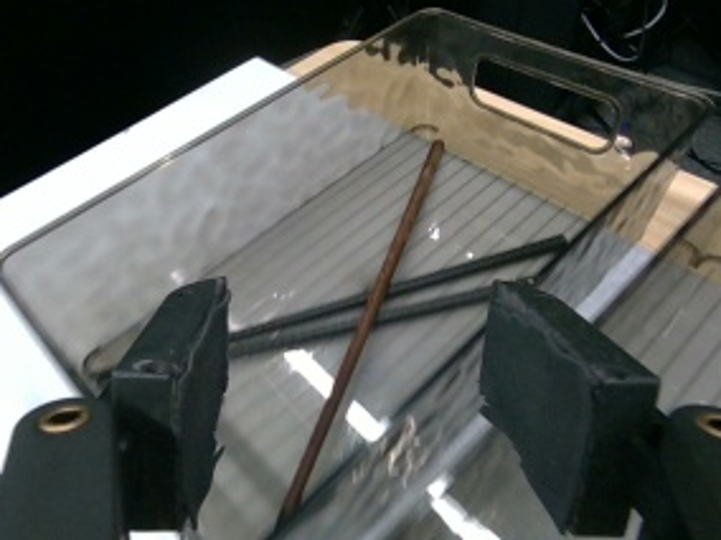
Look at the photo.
real distance point x=717, y=155 to the brown stick located at x=374, y=305 = 128.3 cm.
point x=493, y=467 depth value = 21.8 cm.
the brown stick located at x=374, y=305 depth (from camera) = 26.3 cm.
